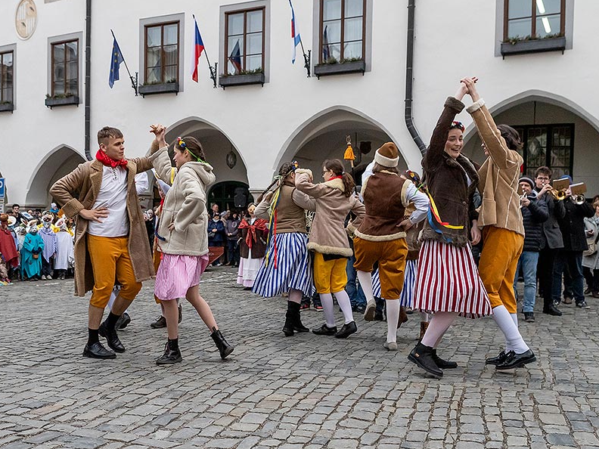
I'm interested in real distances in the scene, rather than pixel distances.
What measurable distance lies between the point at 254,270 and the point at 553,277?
17.7 ft

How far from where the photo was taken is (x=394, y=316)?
6479mm

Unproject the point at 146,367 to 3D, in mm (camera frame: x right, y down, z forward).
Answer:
(-1222, 1143, 5576)

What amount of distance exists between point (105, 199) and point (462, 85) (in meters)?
3.04

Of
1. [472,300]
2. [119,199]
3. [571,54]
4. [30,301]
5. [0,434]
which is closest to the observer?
[0,434]

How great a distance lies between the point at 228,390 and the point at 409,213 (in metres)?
3.12

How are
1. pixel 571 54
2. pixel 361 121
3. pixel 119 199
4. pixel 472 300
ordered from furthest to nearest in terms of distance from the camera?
pixel 361 121 > pixel 571 54 > pixel 119 199 > pixel 472 300

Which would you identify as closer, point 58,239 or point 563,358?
point 563,358

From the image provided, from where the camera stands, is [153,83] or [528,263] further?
[153,83]

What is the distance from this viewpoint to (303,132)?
18718mm

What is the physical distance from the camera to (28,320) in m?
8.62

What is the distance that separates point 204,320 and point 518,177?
2762 mm

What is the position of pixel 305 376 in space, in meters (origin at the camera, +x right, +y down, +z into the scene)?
(0.04, 1.15, 5.30)

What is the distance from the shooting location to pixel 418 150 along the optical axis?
54.4 ft

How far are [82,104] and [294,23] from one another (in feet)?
25.1

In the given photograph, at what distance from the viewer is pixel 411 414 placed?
424 centimetres

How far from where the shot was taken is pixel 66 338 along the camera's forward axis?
7.03 m

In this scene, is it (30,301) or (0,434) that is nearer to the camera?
(0,434)

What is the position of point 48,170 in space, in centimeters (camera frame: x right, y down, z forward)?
(-818, -176, 2270)

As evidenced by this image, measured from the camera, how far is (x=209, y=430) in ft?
12.9

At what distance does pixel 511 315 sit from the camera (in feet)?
18.4

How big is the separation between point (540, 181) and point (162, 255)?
4.82m

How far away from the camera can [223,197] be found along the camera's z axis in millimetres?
22398
